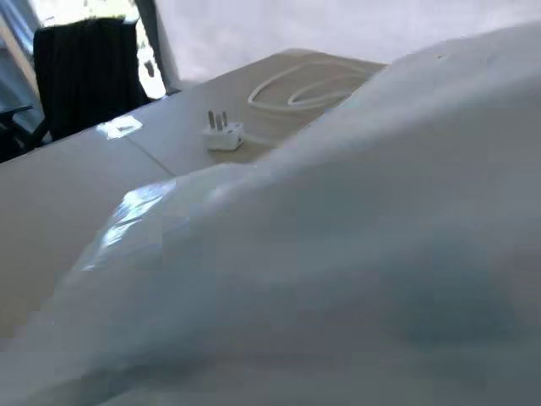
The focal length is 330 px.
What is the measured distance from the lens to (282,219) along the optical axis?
7.02 inches

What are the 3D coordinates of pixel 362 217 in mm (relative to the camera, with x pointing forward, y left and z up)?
(170, -49, -8)

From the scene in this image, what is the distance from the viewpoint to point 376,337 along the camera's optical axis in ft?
0.442

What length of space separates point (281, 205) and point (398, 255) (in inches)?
2.61

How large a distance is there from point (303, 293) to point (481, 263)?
8.4cm

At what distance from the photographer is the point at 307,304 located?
0.133 m

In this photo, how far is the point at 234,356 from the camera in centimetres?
12.7

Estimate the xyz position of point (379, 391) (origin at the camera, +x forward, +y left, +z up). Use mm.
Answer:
(117, -40, -67)

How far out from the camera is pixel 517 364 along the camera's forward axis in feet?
0.424

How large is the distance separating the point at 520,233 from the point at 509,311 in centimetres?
3.7

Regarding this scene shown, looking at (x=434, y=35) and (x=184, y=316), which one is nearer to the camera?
(x=184, y=316)

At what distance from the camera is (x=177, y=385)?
0.421ft

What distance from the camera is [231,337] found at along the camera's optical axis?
128 millimetres

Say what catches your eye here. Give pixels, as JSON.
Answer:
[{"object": "black chair", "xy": [79, 64]}]

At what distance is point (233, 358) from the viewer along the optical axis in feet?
0.417

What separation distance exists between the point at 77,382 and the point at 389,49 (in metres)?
0.690

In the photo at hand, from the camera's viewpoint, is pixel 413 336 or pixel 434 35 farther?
pixel 434 35
